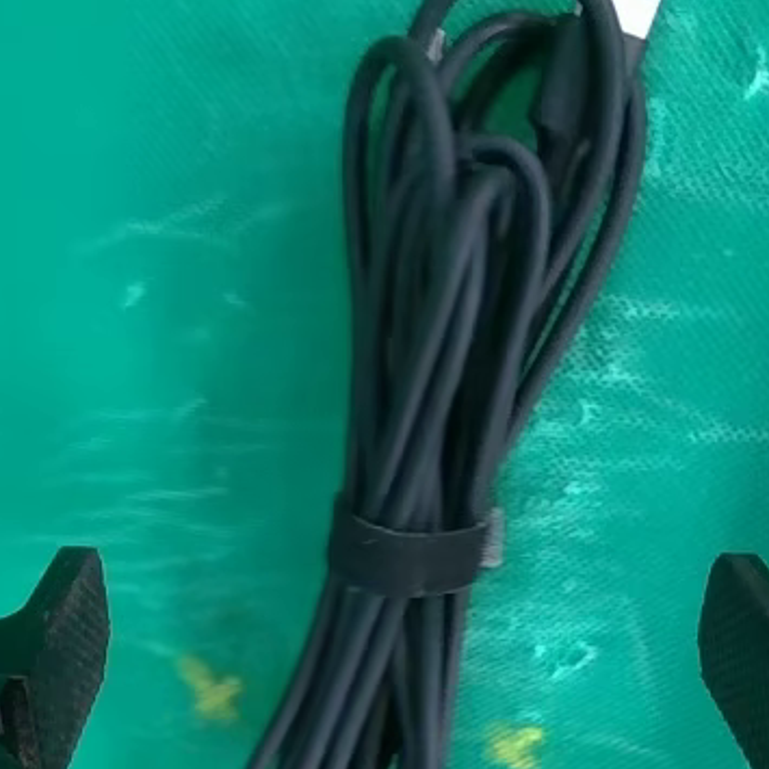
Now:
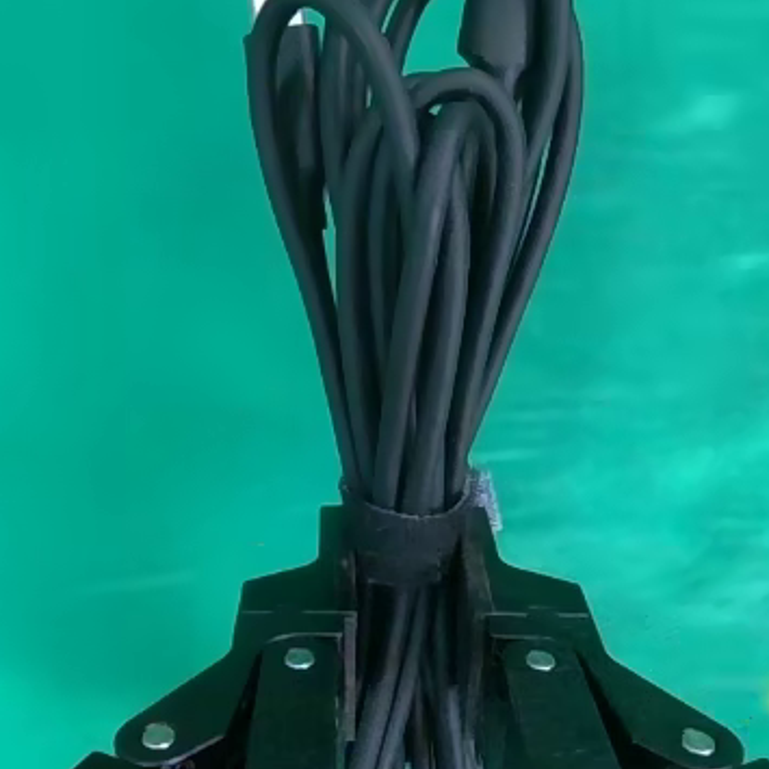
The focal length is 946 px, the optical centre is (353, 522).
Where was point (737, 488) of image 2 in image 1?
hidden
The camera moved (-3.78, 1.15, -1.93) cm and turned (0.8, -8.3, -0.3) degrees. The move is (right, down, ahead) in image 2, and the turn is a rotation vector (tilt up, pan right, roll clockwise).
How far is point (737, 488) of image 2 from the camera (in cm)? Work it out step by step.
Match in image 1: hidden, so can't triangulate
Depth by eye ≈ 20.0 cm
